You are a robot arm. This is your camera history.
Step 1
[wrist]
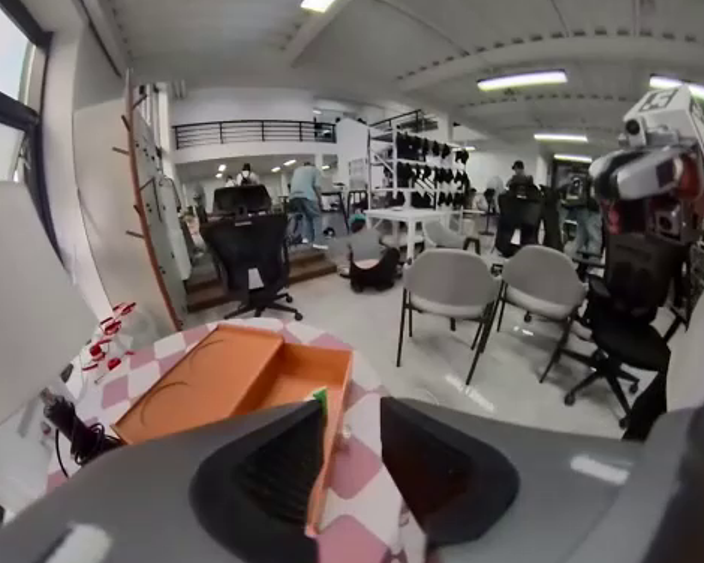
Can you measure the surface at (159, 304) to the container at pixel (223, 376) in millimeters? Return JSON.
{"result_mm": 1545}
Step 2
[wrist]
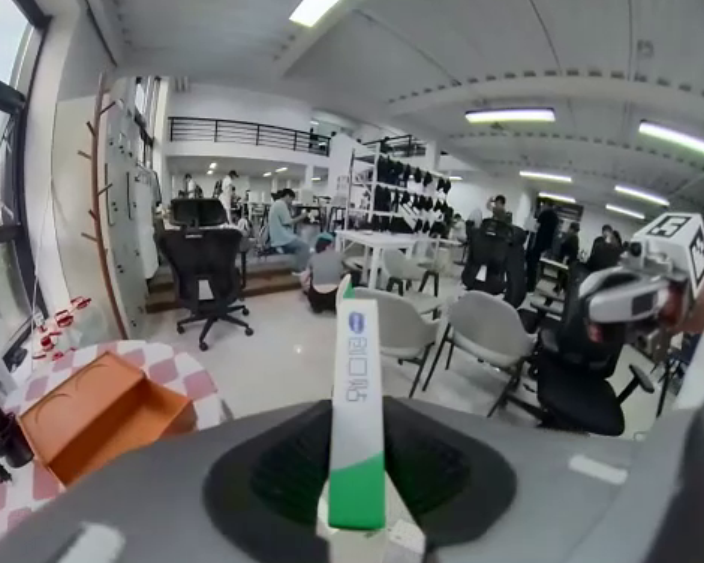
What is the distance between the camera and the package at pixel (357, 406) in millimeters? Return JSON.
{"result_mm": 93}
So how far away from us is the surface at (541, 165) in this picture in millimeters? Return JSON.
{"result_mm": 3906}
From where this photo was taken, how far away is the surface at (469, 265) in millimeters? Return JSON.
{"result_mm": 2354}
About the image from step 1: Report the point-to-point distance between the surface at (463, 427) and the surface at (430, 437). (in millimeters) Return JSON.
{"result_mm": 12}
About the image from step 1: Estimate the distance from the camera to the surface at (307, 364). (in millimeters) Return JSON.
{"result_mm": 350}
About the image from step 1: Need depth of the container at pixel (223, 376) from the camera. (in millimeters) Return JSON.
{"result_mm": 268}
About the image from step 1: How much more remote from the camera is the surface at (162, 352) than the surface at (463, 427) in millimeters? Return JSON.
{"result_mm": 338}
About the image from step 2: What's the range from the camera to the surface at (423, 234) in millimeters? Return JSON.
{"result_mm": 3929}
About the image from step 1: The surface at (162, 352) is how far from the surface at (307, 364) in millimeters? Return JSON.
{"result_mm": 355}
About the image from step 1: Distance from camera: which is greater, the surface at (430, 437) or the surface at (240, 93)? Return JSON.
{"result": "surface at (240, 93)"}
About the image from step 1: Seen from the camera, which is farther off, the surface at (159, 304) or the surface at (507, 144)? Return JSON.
{"result": "surface at (507, 144)"}
